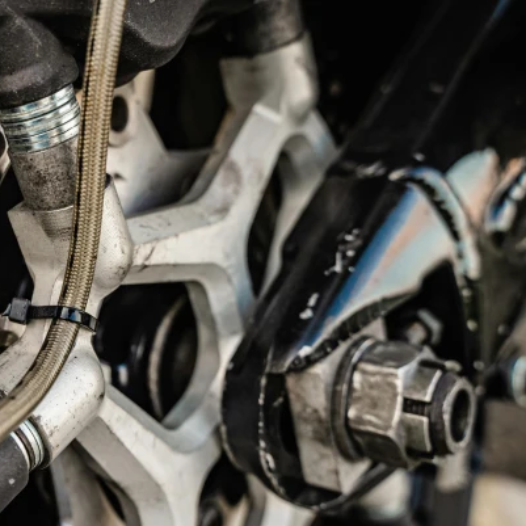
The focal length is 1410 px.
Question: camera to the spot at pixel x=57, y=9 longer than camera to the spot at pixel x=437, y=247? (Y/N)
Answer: N

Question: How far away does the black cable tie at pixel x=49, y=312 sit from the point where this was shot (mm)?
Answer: 409 mm.

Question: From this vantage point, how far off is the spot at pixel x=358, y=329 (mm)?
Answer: 489 mm, roughly.

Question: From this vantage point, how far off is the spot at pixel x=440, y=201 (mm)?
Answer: Looks like 521 mm.

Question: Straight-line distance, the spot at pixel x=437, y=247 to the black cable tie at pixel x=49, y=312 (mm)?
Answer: Just about 180 mm.

